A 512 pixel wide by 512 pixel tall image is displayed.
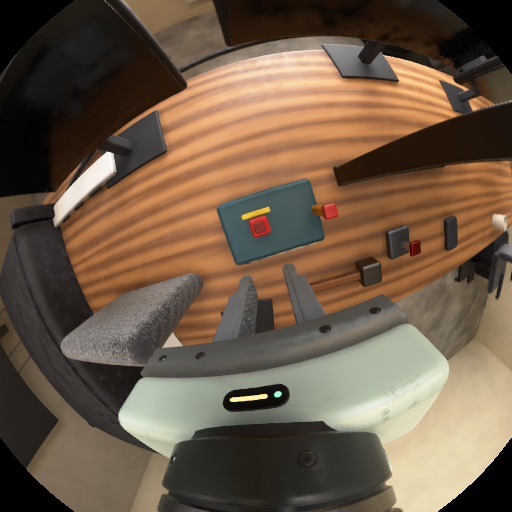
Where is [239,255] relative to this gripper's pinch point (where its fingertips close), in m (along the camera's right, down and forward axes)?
(-0.054, -0.026, 0.281)

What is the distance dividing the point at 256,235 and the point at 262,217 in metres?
0.044

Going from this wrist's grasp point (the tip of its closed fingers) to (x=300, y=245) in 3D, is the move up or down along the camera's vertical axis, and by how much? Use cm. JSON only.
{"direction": "up", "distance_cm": 5.0}

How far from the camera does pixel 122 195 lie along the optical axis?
0.521 m

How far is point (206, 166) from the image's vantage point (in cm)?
49.3

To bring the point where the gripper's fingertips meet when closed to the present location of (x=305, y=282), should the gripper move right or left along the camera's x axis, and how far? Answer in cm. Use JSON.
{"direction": "right", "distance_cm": 2.1}

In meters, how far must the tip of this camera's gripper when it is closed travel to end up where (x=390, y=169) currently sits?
0.275

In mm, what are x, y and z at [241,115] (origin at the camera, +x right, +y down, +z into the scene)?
(-43, -412, 448)

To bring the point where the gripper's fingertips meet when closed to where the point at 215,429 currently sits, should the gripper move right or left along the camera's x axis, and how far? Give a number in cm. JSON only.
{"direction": "left", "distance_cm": 2.3}

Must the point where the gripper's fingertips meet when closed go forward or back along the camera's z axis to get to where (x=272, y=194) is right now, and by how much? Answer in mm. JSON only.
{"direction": "forward", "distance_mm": 239}

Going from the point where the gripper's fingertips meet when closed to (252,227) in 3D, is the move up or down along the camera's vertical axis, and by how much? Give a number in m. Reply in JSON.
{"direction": "up", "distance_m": 0.090}

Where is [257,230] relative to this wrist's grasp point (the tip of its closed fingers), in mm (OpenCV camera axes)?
(-10, -82, 237)

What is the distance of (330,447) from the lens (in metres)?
0.020

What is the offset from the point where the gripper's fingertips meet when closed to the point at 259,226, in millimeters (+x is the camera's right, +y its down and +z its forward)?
(-6, -90, 235)

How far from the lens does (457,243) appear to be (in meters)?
0.469

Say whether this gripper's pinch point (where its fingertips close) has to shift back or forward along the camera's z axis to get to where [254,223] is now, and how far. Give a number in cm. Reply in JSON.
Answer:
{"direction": "forward", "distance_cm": 23.5}

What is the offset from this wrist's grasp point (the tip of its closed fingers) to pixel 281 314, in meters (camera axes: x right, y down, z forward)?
(0.072, 0.170, 0.421)

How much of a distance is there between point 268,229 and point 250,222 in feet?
0.145

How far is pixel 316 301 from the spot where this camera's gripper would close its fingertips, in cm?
8.6

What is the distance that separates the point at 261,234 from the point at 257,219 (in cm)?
3.6
